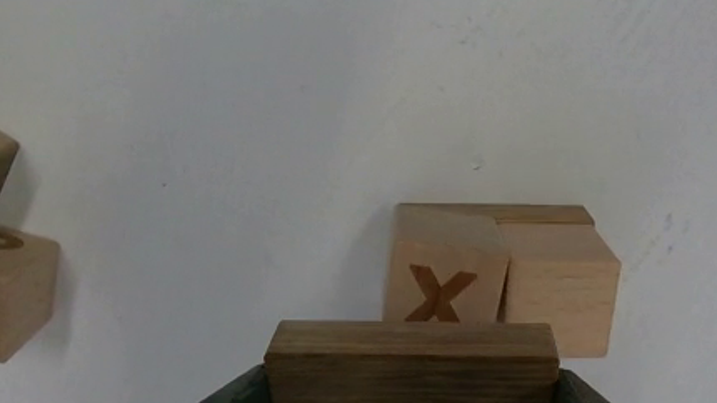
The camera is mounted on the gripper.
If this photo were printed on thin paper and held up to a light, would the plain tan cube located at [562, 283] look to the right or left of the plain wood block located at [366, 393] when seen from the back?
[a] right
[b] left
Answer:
b
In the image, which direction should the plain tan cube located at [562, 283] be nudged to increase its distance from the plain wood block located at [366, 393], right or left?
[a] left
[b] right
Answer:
b
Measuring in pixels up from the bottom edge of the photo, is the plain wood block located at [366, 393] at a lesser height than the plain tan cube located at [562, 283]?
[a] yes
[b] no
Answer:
a
